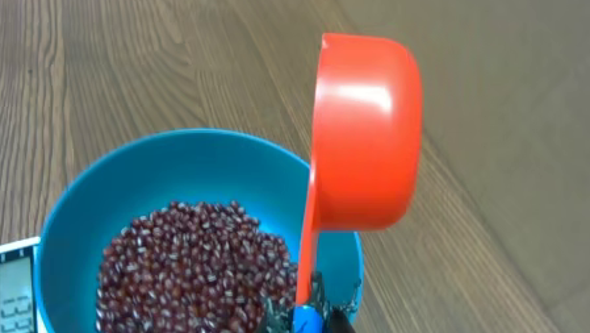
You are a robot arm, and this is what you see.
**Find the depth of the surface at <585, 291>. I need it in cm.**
Approximately 34.2 cm

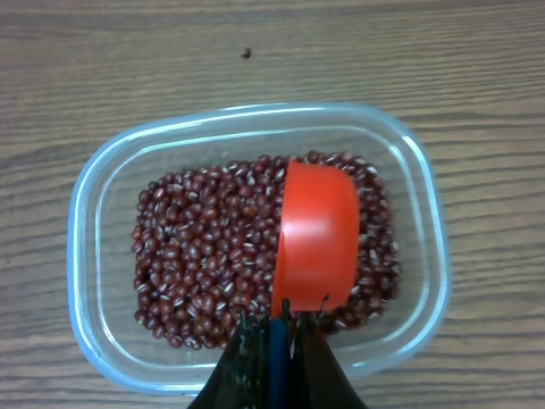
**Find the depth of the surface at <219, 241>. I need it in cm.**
Approximately 18.5 cm

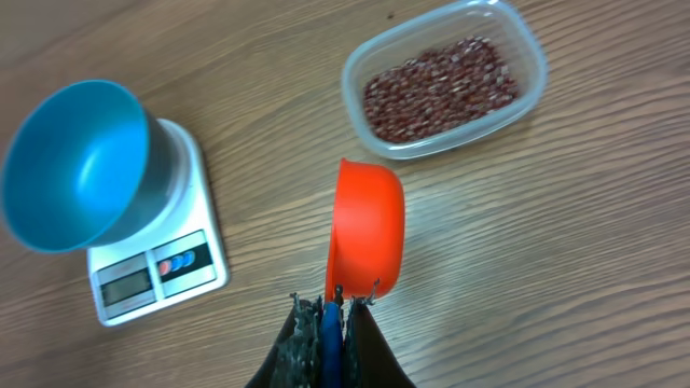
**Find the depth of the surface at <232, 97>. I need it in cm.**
Approximately 42.3 cm

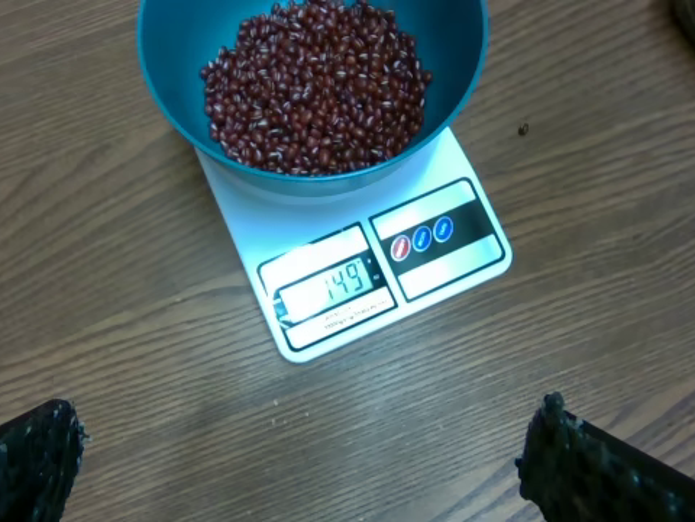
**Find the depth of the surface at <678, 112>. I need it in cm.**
Approximately 34.0 cm

